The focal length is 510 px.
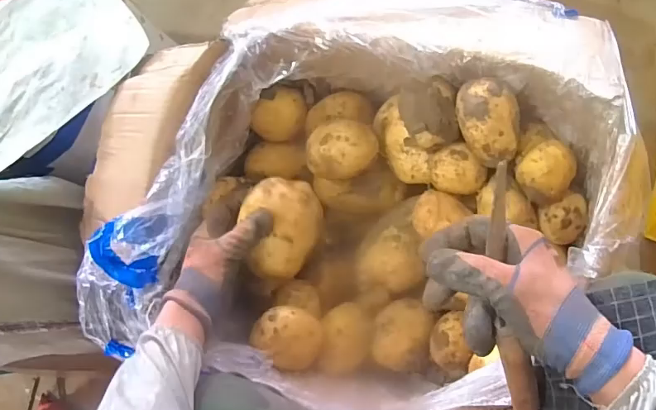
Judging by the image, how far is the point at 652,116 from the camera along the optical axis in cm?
108.5

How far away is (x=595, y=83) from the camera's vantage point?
438 millimetres

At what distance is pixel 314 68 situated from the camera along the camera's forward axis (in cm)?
56.6

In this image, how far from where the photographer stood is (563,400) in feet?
1.18

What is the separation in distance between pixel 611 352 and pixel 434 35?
35.1 cm

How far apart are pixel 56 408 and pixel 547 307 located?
104.8 cm

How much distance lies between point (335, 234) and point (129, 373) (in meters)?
0.34

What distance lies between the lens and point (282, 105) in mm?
640

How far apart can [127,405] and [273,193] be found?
253 mm

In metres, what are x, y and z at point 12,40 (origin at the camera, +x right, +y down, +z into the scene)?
(-0.508, -0.273, 0.672)

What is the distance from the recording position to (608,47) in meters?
0.48

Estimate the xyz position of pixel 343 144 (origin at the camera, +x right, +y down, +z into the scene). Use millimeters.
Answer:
(16, -68, 569)

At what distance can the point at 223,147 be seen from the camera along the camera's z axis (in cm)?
62.3

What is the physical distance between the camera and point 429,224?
49.4 centimetres

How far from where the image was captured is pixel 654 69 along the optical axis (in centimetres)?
103.8

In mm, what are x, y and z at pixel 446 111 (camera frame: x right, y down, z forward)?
(118, -96, 502)

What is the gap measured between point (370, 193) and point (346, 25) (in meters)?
0.20
